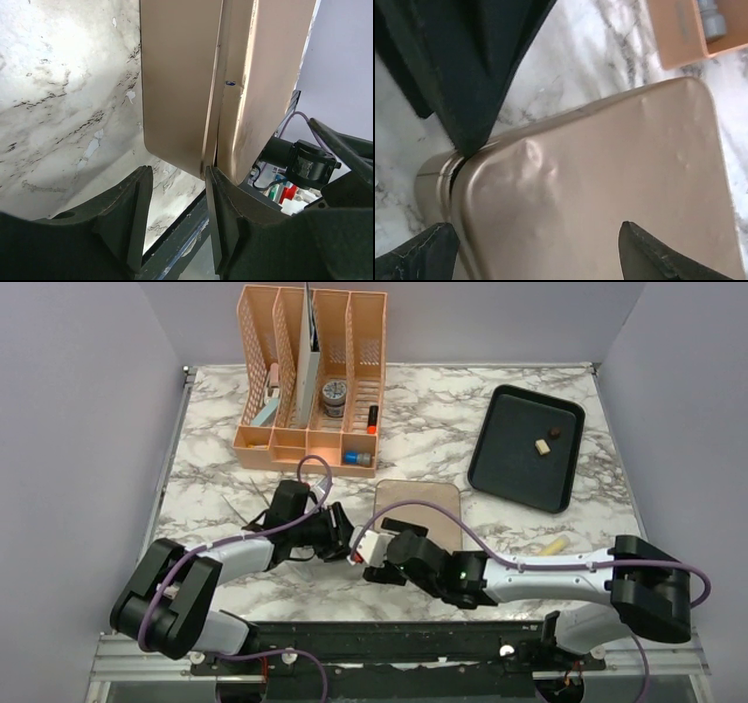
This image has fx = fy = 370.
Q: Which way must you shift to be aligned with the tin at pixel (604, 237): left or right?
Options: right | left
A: right
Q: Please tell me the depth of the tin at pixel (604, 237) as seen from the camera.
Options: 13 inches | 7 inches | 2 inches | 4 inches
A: 7 inches
